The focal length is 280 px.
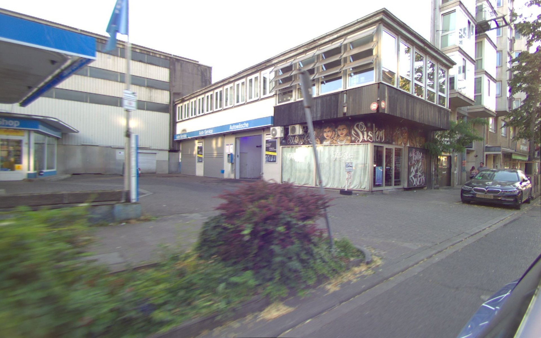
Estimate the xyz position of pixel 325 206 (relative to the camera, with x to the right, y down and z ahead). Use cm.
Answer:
(192, 127, 917)

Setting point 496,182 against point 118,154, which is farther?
point 118,154

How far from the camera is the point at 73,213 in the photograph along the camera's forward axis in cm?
558

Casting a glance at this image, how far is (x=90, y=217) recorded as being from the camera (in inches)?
227

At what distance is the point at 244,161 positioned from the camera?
70.6 feet

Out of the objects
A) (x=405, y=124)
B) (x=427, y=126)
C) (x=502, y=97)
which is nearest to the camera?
(x=405, y=124)

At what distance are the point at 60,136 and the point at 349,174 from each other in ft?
63.8

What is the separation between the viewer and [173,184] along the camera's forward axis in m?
15.1

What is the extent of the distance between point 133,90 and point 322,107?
916 cm

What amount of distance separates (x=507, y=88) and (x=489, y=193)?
867 inches

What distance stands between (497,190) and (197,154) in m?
20.6

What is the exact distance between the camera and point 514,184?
34.2 feet

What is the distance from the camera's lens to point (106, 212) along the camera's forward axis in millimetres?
5944

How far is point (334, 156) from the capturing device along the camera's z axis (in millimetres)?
14351

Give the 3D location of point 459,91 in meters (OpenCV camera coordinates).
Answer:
(11.93, -4.40, 17.28)

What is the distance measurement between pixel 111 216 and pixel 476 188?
12491 millimetres

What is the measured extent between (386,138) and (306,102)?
10727 mm

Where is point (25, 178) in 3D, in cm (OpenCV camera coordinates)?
(-1264, 63, 1466)

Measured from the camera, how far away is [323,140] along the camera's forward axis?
14.7m

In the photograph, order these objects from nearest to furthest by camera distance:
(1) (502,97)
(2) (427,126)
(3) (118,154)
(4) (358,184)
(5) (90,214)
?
(5) (90,214) → (4) (358,184) → (2) (427,126) → (3) (118,154) → (1) (502,97)

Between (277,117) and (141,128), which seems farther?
(141,128)

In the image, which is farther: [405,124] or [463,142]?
[463,142]

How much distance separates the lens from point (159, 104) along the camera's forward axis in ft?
87.1
